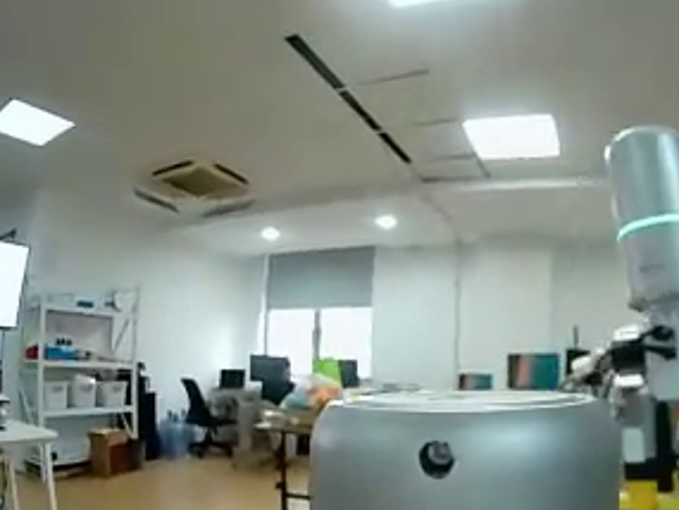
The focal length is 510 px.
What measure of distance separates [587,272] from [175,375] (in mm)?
4700

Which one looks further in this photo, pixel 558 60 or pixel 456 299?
pixel 456 299

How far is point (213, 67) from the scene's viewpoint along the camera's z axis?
8.991 feet

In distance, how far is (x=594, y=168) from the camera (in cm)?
361.9

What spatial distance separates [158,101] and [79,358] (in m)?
2.441

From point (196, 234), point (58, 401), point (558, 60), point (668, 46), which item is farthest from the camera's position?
point (196, 234)

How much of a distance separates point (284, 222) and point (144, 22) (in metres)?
3.104

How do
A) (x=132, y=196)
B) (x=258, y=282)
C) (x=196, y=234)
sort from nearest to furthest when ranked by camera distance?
(x=132, y=196) → (x=196, y=234) → (x=258, y=282)

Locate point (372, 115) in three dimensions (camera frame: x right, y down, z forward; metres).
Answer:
(0.182, -0.922, 3.264)

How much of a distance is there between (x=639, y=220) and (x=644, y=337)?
0.379ft

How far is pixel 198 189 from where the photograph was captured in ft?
15.327

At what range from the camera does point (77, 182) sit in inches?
172.08

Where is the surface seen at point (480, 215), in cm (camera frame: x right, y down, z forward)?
(133.6, -39.6, 474.9)

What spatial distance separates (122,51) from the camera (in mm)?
2505

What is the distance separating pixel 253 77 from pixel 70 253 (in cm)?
292.2

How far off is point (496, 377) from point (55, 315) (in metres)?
4.534

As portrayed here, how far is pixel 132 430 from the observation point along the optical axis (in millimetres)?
4533

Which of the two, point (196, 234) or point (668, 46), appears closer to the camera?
point (668, 46)

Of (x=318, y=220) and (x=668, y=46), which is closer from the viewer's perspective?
(x=668, y=46)

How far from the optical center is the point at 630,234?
1.416 ft

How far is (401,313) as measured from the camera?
216.62 inches

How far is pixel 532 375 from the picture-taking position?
447.4 cm

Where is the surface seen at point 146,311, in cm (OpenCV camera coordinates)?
(-216.1, 51.9, 530.0)
